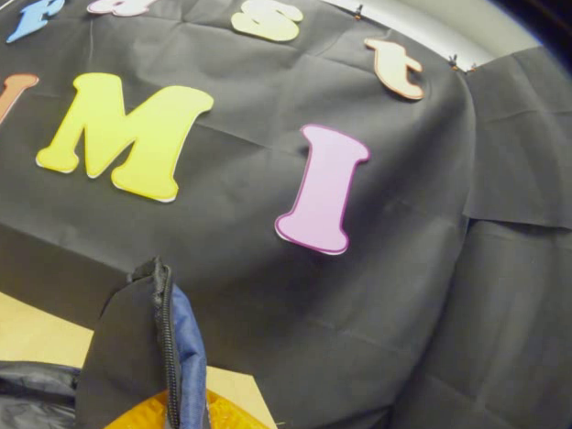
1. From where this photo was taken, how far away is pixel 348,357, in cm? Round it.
Pixel 348,357 sits about 68 cm away.
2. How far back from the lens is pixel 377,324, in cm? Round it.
Roughly 70 cm.
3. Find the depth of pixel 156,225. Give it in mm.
It's about 598 mm away.
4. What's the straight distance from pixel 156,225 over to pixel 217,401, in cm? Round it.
About 56 cm, straight-line.
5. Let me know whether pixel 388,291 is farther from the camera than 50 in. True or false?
False
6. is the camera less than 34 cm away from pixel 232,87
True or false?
False
